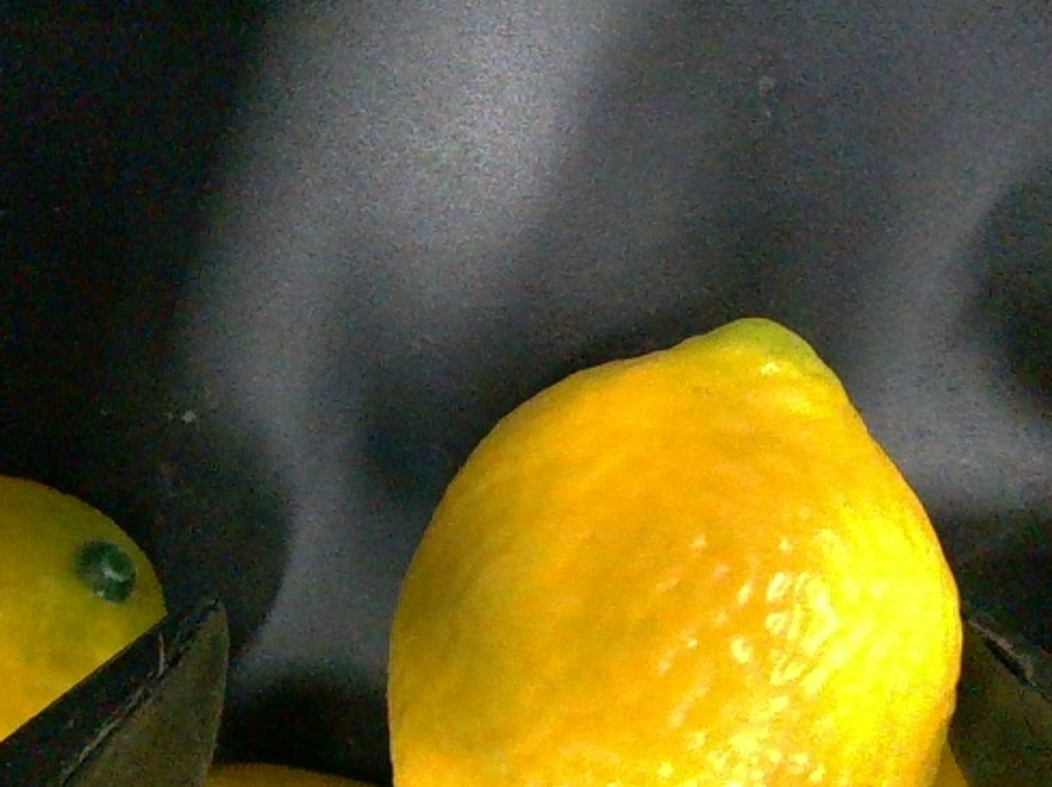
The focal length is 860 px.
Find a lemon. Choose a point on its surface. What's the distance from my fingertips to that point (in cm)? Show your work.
Where the fingertips would meet: pixel (576, 628), depth: about 10.0 cm
Lemon: pixel (676, 650), depth: about 8.0 cm
Ahead = object depth - fingertip depth = 8.0 - 10.0 = -2.0 cm
Right of the fingertips: about 0.8 cm
Down from the fingertips: about -0.2 cm
Total distance = sqrt(ahead^2 + right^2 + down^2) = sqrt((-2.0)^2 + 0.8^2 + (-0.2)^2) = 2.2 cm
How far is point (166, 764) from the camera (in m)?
0.085
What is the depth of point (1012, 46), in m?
0.103
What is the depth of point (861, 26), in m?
0.104
